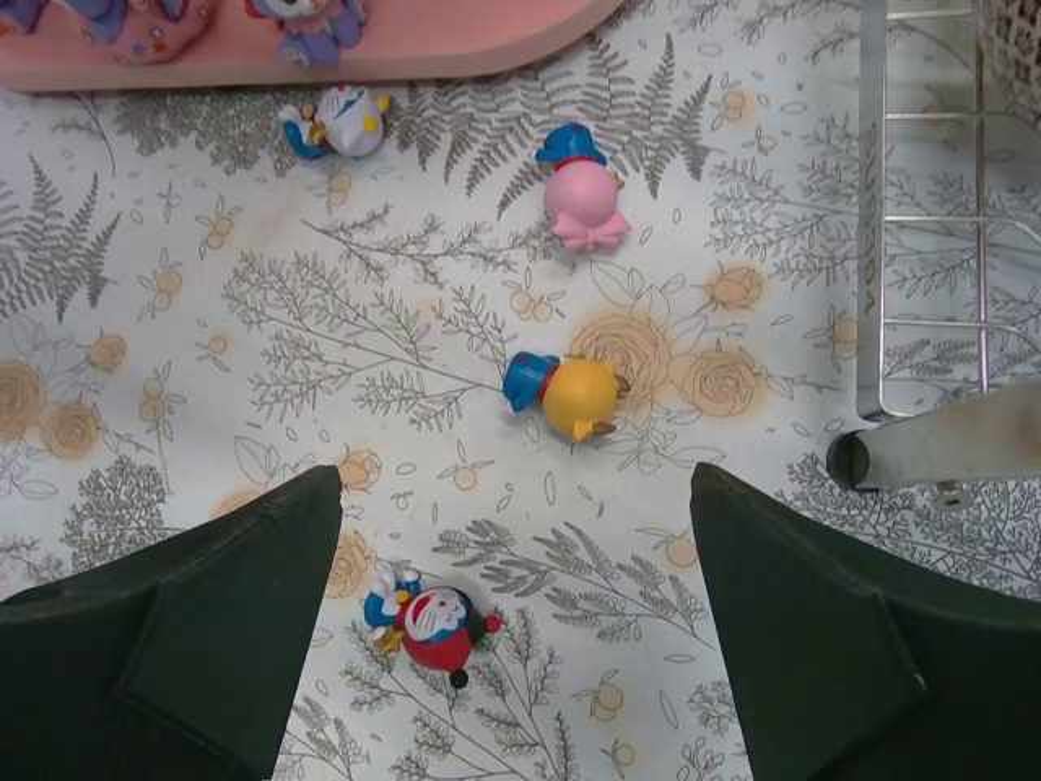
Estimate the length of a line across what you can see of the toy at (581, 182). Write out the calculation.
Real size ≈ 5.1 cm
Edge pixels: (571, 124), (593, 248)
Apparent size = √((593 - 571)² + (248 - 124)²) = 126 px
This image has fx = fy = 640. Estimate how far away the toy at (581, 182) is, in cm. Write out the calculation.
Depth = focal length × real size / apparent size = 640 × 5.1 / 126 = 25.9 cm
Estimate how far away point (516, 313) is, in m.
0.269
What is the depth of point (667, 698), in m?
0.233
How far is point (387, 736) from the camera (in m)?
0.247
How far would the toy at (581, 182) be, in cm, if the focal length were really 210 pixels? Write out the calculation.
Depth = focal length × real size / apparent size = 210 × 5.1 / 126 = 8.5 cm
